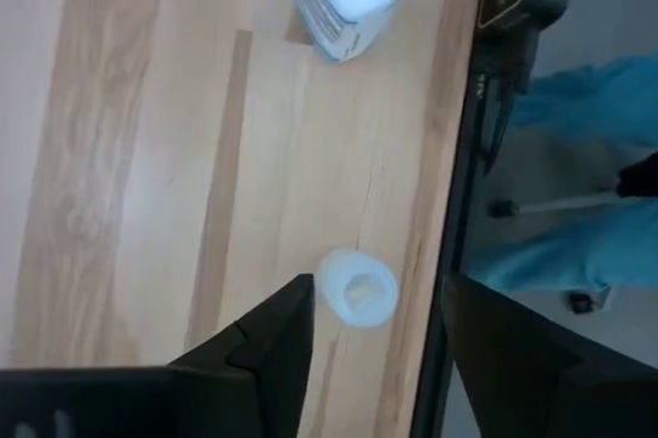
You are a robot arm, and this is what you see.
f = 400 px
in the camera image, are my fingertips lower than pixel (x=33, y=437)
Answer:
No.
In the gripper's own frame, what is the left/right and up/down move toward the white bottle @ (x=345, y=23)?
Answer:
Move 9 mm left and 81 mm up.
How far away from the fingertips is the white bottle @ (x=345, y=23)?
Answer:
135 mm, roughly.
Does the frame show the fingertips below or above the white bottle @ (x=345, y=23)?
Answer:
The fingertips appear below the white bottle @ (x=345, y=23) in the frame.
